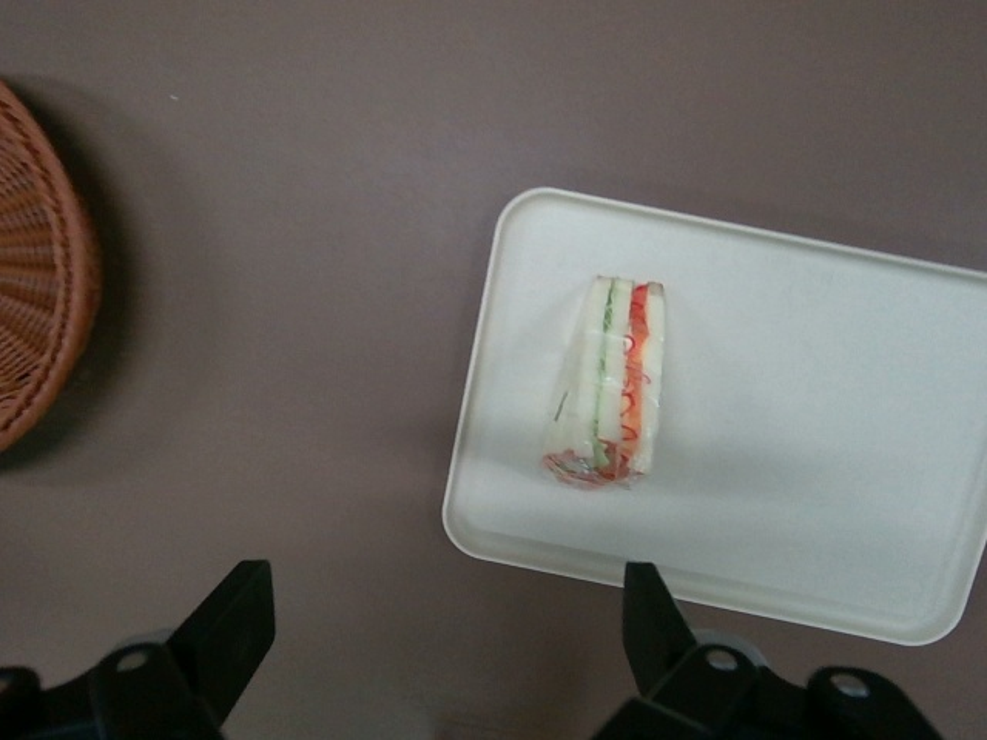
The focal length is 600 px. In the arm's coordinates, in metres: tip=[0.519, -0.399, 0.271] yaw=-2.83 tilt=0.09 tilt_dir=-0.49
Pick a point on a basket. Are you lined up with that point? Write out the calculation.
Basket: pixel (39, 312)
Spot straight below the gripper: (501, 412)
Gap right in the image: about -0.330 m
Gap up in the image: about 0.075 m
Image right, in the arm's axes = (cos(yaw), sin(yaw)) = (cos(-2.83), sin(-2.83)) = (-0.952, -0.307)
Image up, in the arm's axes = (-sin(yaw), cos(yaw)) = (0.307, -0.952)
Move = gap right * image right + gap up * image up = -0.330 * (-0.952, -0.307) + 0.075 * (0.307, -0.952) = (0.337, 0.030) m
Goal = tip + move = (0.519, -0.399) + (0.337, 0.030) = (0.856, -0.369) m
Length of the move = sqrt(0.337^2 + 0.030^2) = 0.338 m
Lined up (within 0.02 m)? 0.338 >= 0.02, so no
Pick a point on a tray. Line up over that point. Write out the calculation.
Tray: pixel (813, 489)
Spot straight below the gripper: (501, 412)
Gap right in the image: about 0.223 m
Gap up in the image: about -0.056 m
Image right, in the arm's axes = (cos(yaw), sin(yaw)) = (cos(-2.83), sin(-2.83)) = (-0.952, -0.307)
Image up, in the arm's axes = (-sin(yaw), cos(yaw)) = (0.307, -0.952)
Move = gap right * image right + gap up * image up = 0.223 * (-0.952, -0.307) + (-0.056) * (0.307, -0.952) = (-0.229, -0.015) m
Goal = tip + move = (0.519, -0.399) + (-0.229, -0.015) = (0.290, -0.414) m
Length of the move = sqrt((-0.229)^2 + (-0.015)^2) = 0.229 m
Lined up before moving (within 0.02 m)? 0.229 >= 0.02, so no
